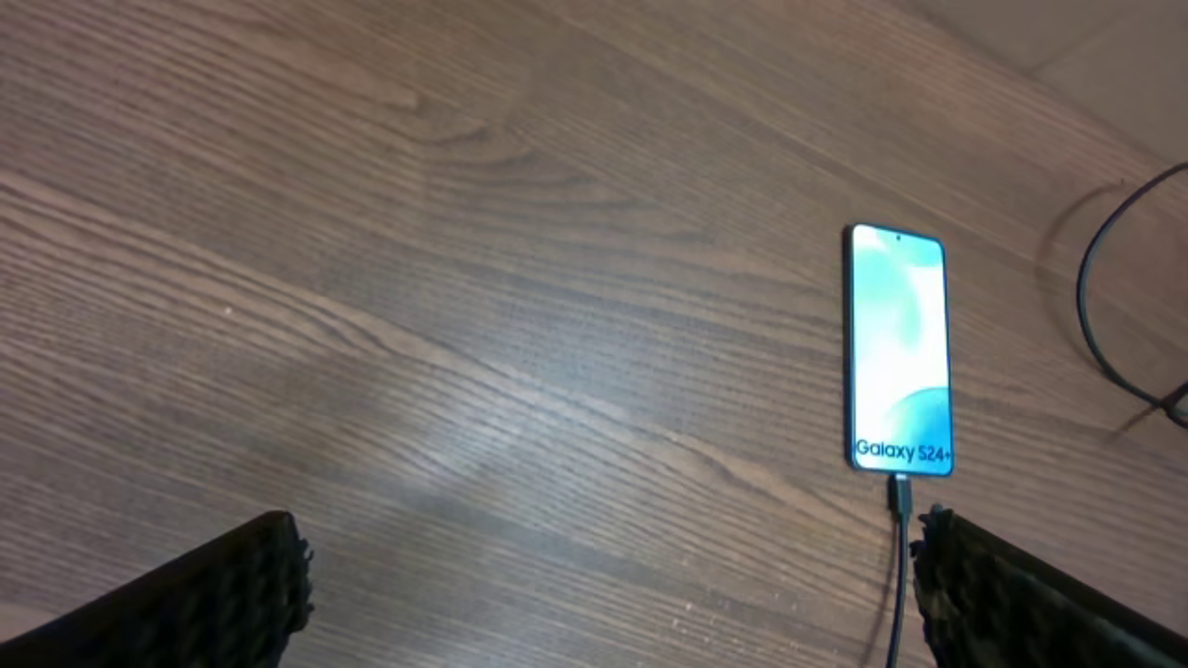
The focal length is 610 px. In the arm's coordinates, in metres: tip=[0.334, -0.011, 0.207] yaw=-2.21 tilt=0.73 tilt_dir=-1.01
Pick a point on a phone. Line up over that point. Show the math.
Phone: pixel (897, 290)
Spot straight below the gripper: (457, 491)
Error right in the picture ~ 0.271 m
Error up in the picture ~ 0.124 m
Picture right, in the arm's axes = (cos(yaw), sin(yaw)) = (cos(-2.21), sin(-2.21)) = (-0.597, -0.803)
Picture up, in the arm's axes = (-sin(yaw), cos(yaw)) = (0.803, -0.597)
Move = error right * picture right + error up * picture up = 0.271 * (-0.597, -0.803) + 0.124 * (0.803, -0.597) = (-0.062, -0.292) m
New position = tip + move = (0.334, -0.011) + (-0.062, -0.292) = (0.272, -0.303) m
Distance to move = sqrt((-0.062)**2 + (-0.292)**2) = 0.299 m
Already lined up (within 0.02 m)? 0.299 >= 0.02, so no
